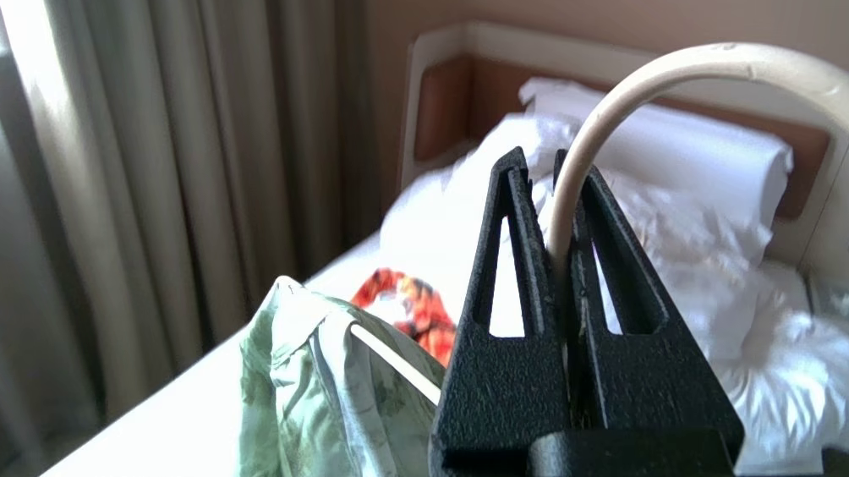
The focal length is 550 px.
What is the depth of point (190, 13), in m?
1.536
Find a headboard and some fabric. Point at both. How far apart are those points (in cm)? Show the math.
Headboard: pixel (468, 95), depth ≈ 180.2 cm
Fabric: pixel (194, 74), depth ≈ 157.7 cm
Gap across the image ≈ 78.9 cm
Depth gap = 180.2 - 157.7 = 22.5 cm
Distance = √(gap across the image² + depth gap²) = √(78.9² + 22.5²) = 82.0 cm
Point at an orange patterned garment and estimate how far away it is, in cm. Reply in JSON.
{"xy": [397, 297], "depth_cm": 121.2}
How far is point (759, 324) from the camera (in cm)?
117.2
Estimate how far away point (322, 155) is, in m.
2.091
